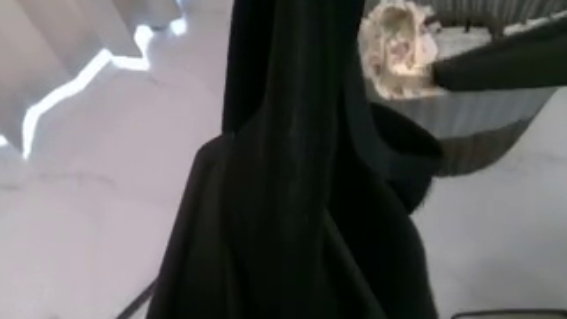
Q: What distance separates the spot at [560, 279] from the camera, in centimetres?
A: About 114 cm
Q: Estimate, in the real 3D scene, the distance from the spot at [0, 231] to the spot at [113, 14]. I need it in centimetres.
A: About 64 cm
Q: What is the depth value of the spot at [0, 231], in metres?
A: About 1.34 m
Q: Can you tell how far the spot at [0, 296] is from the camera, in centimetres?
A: About 125 cm
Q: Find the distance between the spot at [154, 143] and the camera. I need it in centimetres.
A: About 143 cm
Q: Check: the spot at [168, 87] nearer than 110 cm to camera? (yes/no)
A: No
